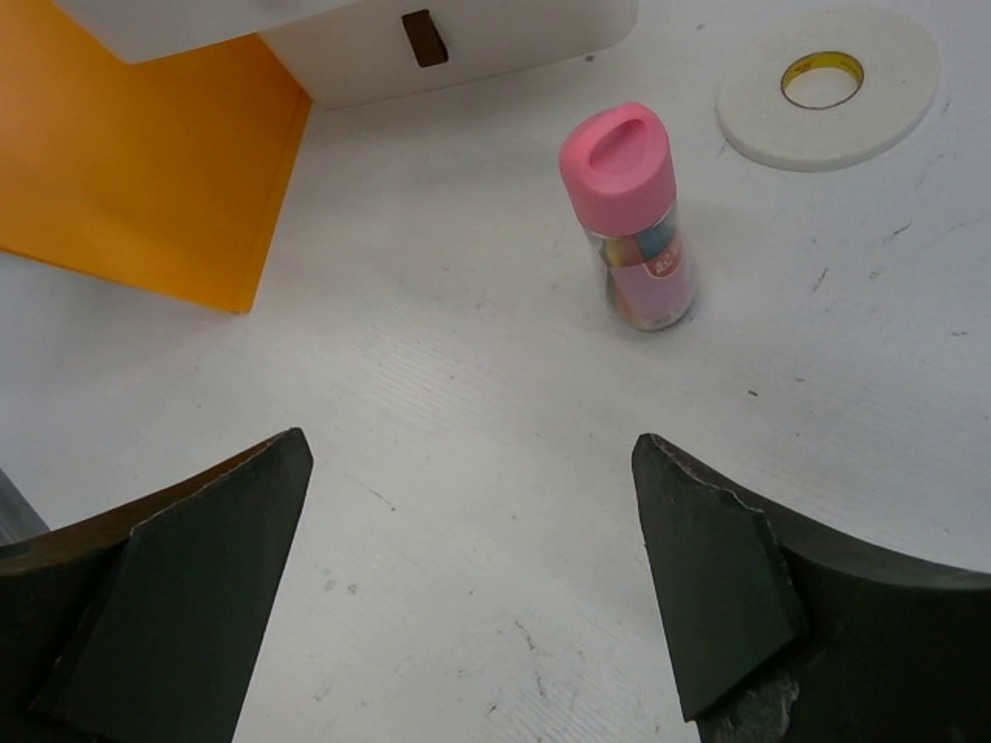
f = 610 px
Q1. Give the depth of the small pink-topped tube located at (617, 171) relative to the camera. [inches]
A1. Depth: 8.7 in.

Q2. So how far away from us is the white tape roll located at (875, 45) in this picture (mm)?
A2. The depth is 331 mm.

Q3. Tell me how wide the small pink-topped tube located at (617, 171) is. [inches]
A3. I'd say 1.4 in.

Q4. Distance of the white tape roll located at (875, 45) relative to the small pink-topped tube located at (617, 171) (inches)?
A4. Around 8.9 in.

